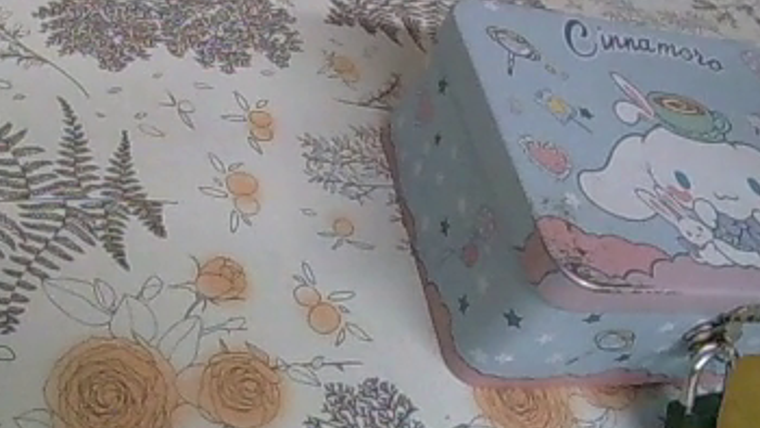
Prompt: Given a maximum fingertip travel of 10 centimeters, is the tiny black padlock seen at (691, 426) within reach of the gripper? Answer yes or no.
Response: No.

Prompt: Tell me which way the pale blue cartoon tin seen at (643, 194) should move sideways to be centred in the frame.
Response: Left.

Prompt: For reaching the tiny black padlock seen at (691, 426), does the pale blue cartoon tin seen at (643, 194) go up or down in the picture?
Response: Down.

